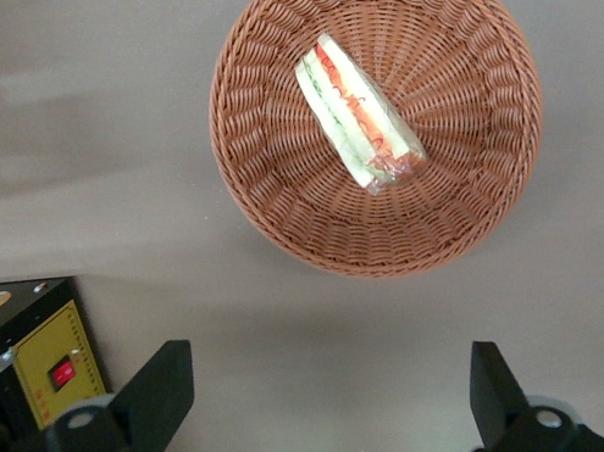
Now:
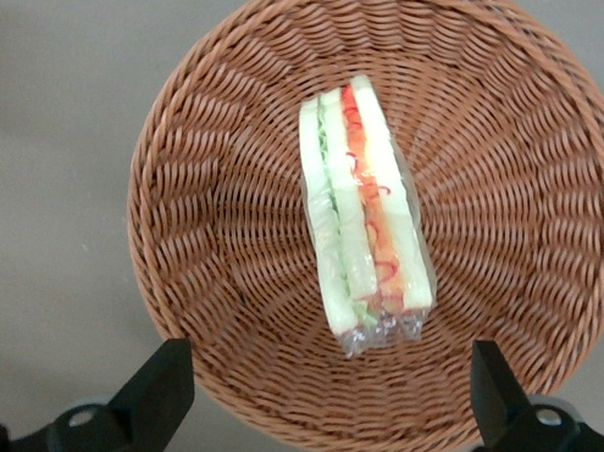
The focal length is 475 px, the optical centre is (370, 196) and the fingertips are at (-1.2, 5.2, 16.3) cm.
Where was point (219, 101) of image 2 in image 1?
[244, 90]
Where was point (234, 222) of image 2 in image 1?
[288, 162]
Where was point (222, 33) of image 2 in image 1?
[229, 47]
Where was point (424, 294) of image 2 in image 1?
[402, 147]
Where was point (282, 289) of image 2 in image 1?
[335, 191]
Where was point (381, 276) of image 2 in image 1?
[376, 147]
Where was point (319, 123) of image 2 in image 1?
[309, 76]
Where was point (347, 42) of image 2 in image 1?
[305, 15]
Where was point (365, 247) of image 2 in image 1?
[361, 135]
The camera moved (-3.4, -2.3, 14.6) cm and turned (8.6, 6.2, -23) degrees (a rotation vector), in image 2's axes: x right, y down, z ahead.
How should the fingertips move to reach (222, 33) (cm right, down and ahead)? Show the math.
Match in image 1: (229, 47)
Lens distortion: small
Corrected for the turn = (229, 47) rotated by (-8.6, -6.2, 23) degrees = (236, 65)
Shift in y = 65 - 33 = 32 px
Pixels from centre = 65 - 196 = -131 px
Depth = (focal length × move down - pixels from centre × move ahead) / shift = (475 × (-2.3) - (-131) × 14.6) / 32 = (-1092.5 - (-1912.6)) / 32 = 820.1 / 32 = 25.6 cm
Right of the camera = (x - centre x) × depth / focal length = (222 - 370) × 25.6 / 475 = -8.0 cm
Down from the camera = (y - centre y) × depth / focal length = (33 - 196) × 25.6 / 475 = -8.8 cm
Offset = (right, down, depth) - fingertips = (-8.0, -8.8, 25.6) - (-1.2, 5.2, 16.3) = (-6.8, -14.0, 9.3) cm
If I closed now, would that point be between the fingertips? no
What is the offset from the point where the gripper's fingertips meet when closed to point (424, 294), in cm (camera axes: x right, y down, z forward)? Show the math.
Match in image 1: (402, 147)
Lens distortion: small
Corrected for the turn = (402, 147) rotated by (-8.6, -6.2, 23) degrees = (354, 223)
Shift in y = 223 - 294 = -71 px
Pixels from centre = 223 - 196 = 27 px
Depth = (focal length × move down - pixels from centre × move ahead) / shift = (475 × (-2.3) - 27 × 14.6) / (-71) = (-1092.5 - 394.2) / (-71) = -1486.7 / (-71) = 20.9 cm
Right of the camera = (x - centre x) × depth / focal length = (424 - 370) × 20.9 / 475 = 2.4 cm
Down from the camera = (y - centre y) × depth / focal length = (294 - 196) × 20.9 / 475 = 4.3 cm
Offset = (right, down, depth) - fingertips = (2.4, 4.3, 20.9) - (-1.2, 5.2, 16.3) = (3.6, -0.9, 4.6) cm
If I closed now, would that point be between the fingertips? no
